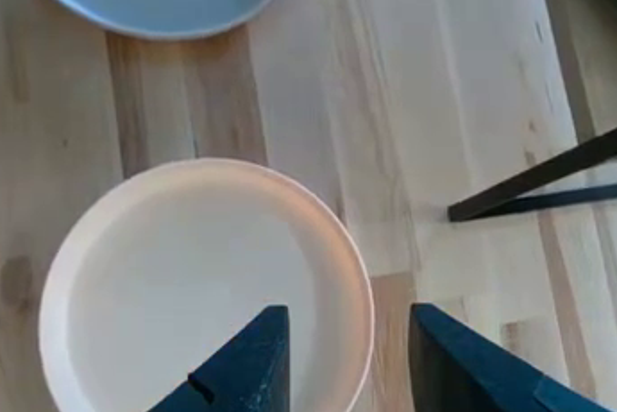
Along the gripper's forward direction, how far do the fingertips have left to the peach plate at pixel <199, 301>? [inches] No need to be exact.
Looks like 8 inches.

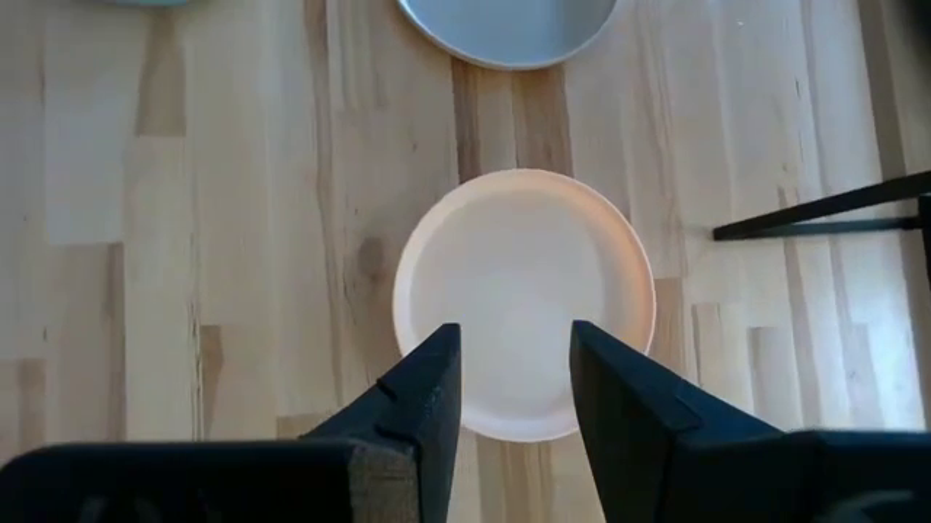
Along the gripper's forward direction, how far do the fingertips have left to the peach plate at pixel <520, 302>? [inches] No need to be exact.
Looks like 8 inches.

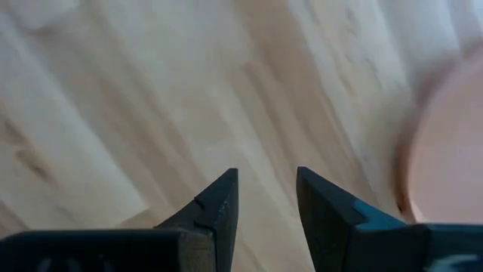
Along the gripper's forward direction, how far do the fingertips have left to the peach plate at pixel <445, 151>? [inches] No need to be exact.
Looks like 3 inches.

